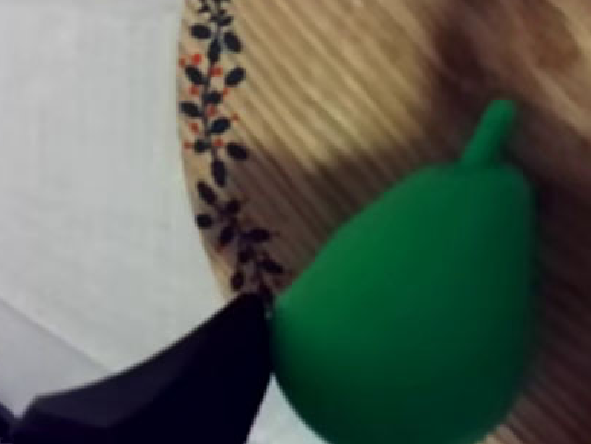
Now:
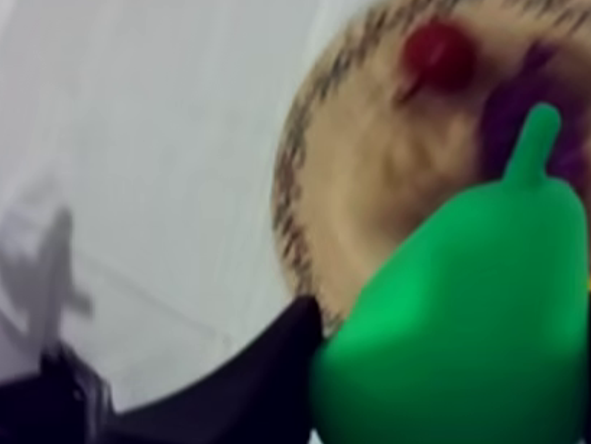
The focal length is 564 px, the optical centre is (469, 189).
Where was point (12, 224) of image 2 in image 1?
out of view
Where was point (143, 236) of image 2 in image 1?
[10, 240]
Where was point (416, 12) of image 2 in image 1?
out of view
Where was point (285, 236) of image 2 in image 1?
[229, 246]
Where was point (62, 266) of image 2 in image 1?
out of view
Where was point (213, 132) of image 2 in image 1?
[62, 37]
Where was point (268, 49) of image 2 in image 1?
out of view
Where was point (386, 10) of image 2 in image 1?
out of view
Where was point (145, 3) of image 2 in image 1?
out of view
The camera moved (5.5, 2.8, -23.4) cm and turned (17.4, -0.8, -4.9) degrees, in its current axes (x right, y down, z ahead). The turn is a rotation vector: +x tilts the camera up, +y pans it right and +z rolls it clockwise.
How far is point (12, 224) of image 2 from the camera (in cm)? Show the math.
Same point in image 1: out of view, so can't triangulate
Depth by eye ≈ 49.2 cm
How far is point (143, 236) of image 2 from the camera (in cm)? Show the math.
Same point in image 1: (10, 240)
Lens distortion: too large to triangulate
Depth by eye ≈ 43.5 cm
